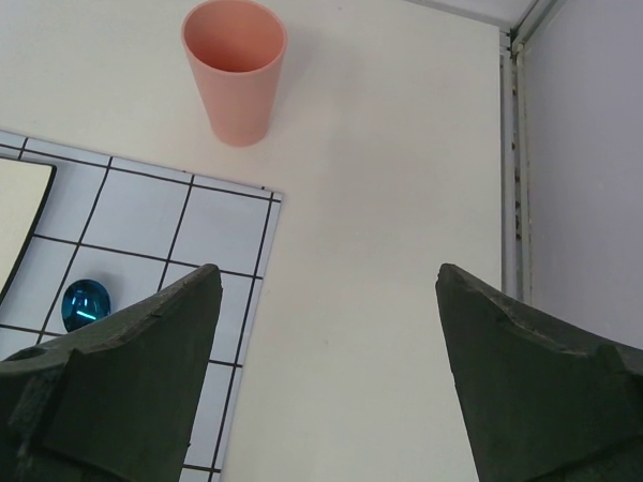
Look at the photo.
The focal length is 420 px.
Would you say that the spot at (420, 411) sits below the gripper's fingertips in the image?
yes
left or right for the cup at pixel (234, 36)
left
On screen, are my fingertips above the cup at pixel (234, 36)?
no
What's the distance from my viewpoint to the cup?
39.5 cm
